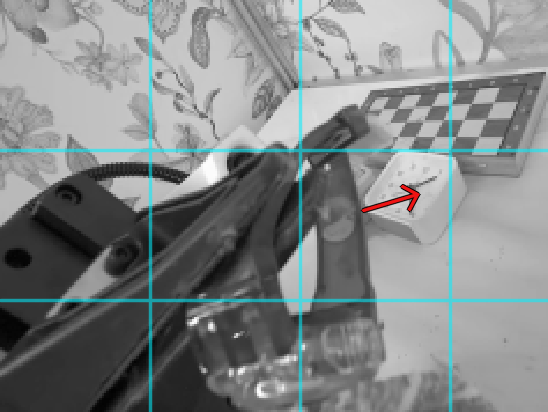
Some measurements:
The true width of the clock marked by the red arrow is 0.094 m.
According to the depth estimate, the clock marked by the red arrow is 0.386 m from the camera.
